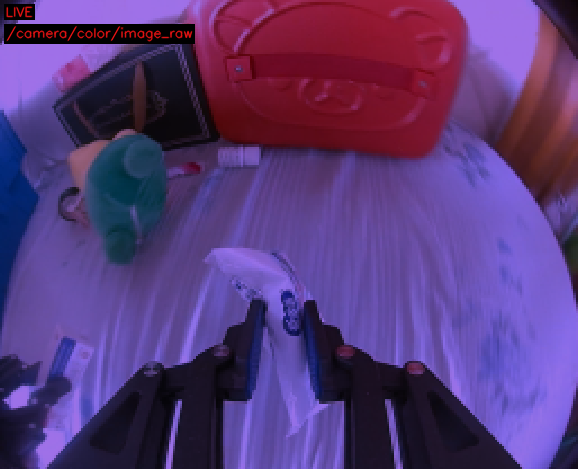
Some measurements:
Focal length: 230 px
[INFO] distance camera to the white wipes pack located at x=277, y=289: 11.2 centimeters
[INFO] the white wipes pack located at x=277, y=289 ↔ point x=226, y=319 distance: 9.6 centimeters
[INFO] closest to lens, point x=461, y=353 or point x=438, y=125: point x=461, y=353
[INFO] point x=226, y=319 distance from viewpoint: 18.2 centimeters
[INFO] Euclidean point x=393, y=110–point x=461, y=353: 25.1 centimeters
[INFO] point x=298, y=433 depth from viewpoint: 12.9 centimeters
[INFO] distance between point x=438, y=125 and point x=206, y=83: 26.4 centimeters
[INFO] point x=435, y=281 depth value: 18.8 centimeters
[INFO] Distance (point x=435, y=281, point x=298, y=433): 18.1 centimeters
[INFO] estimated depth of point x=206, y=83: 20.4 centimeters
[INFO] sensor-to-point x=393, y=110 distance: 20.2 centimeters
